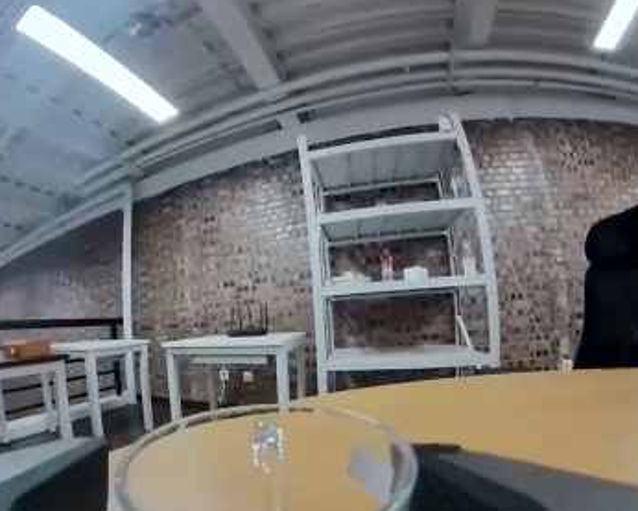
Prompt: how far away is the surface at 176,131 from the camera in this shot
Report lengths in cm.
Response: 234.3

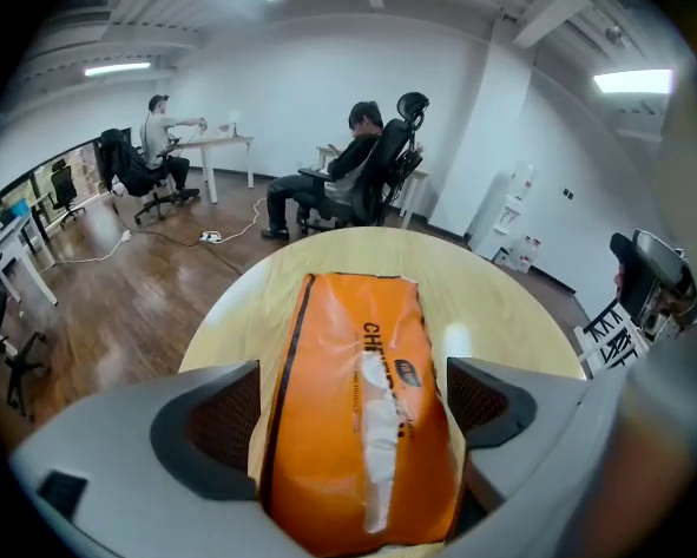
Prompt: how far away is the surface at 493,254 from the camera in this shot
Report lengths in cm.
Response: 214.6

